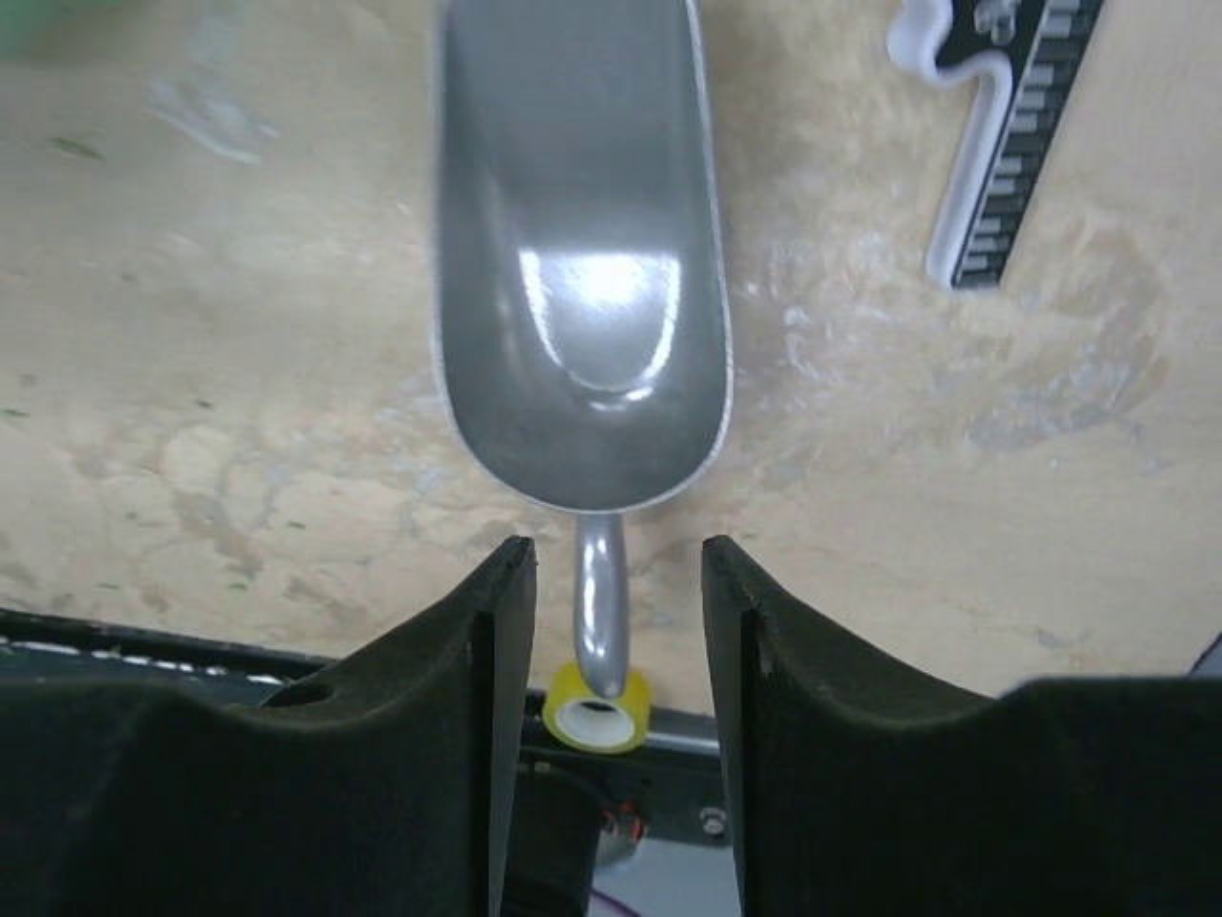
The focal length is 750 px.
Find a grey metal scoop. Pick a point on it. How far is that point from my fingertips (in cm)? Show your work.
Where the fingertips would meet: pixel (617, 548), depth ≈ 15.0 cm
Grey metal scoop: pixel (583, 342), depth ≈ 23.9 cm
Ahead = object depth − fingertip depth = 23.9 − 15.0 = 8.9 cm
Right of the fingertips ≈ -1.2 cm
Down from the fingertips ≈ -5.6 cm
Distance = √(ahead² + right² + down²) = √(8.9² + (-1.2)² + (-5.6)²) = 10.6 cm
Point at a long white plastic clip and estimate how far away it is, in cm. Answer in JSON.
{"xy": [1024, 46], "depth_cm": 16.6}
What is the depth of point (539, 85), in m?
0.17
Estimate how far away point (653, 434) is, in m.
0.23
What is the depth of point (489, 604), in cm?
10.4
